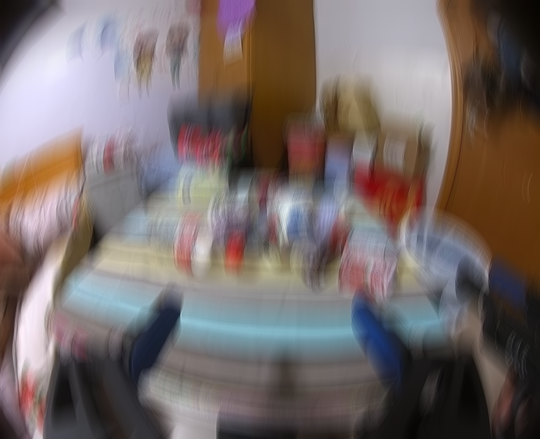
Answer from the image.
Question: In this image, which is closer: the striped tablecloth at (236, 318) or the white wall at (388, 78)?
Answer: striped tablecloth

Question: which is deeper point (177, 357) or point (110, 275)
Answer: point (110, 275)

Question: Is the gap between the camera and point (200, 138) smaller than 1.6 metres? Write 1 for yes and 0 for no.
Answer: 1

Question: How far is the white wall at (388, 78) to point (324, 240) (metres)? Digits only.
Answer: 1.144

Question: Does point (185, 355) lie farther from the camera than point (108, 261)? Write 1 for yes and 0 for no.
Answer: 0

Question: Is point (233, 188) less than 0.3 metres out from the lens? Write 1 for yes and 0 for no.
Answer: 0

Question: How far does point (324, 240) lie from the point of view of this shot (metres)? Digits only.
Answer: 0.287

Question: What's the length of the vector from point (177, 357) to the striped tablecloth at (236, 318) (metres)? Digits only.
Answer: 0.079

